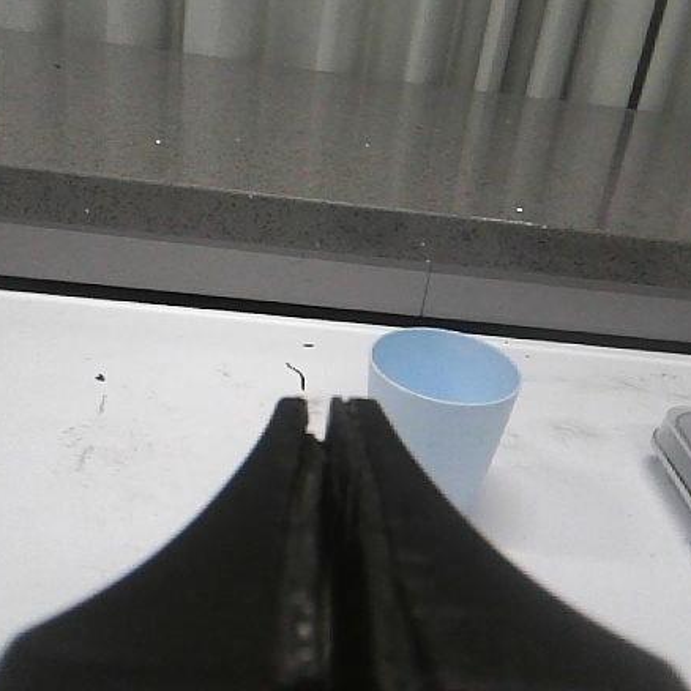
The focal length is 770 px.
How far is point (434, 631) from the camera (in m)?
0.06
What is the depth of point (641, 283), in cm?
59.2
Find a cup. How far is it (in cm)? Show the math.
Pixel: (445, 409)
Opposite edges: (368, 380), (501, 436)
Apparent size = √((501 - 368)² + (436 - 380)²) = 144 px
Physical size ≈ 6.8 cm
Distance = focal length · physical size / apparent size = 770 · 6.8 / 144 = 36.4 cm
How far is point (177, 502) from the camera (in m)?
0.39
